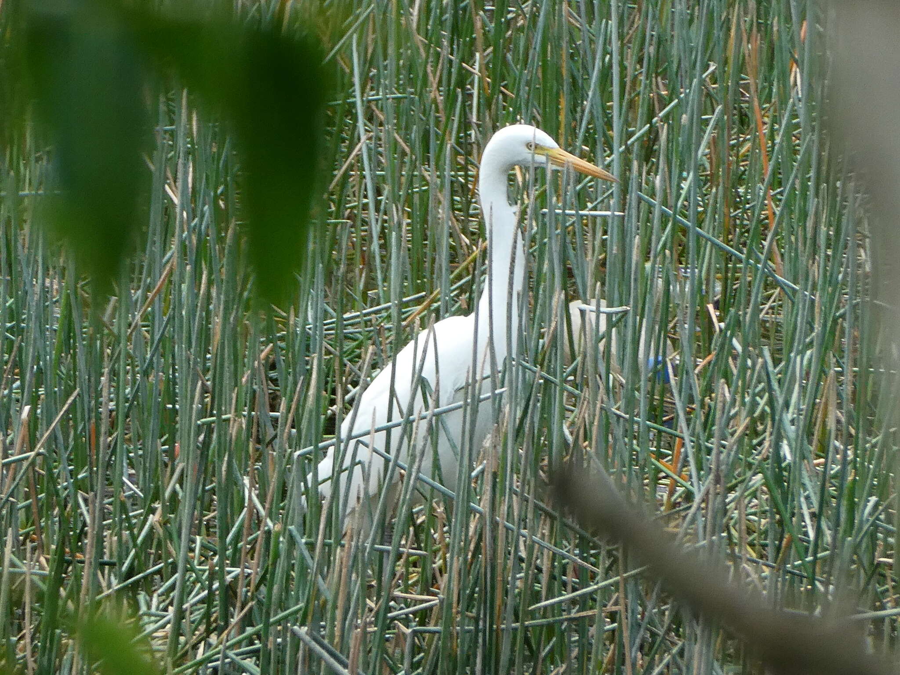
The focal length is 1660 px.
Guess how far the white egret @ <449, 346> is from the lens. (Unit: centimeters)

I'd say 179.3 centimeters.

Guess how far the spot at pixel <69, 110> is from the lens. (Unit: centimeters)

I'd say 75.8 centimeters.

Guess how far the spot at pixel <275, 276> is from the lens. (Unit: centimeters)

I'd say 76.8 centimeters.

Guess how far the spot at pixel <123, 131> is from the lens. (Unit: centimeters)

I'd say 75.9 centimeters.

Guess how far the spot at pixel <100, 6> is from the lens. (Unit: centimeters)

I'd say 76.4 centimeters.

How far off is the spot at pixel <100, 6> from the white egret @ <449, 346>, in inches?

~41.5 inches

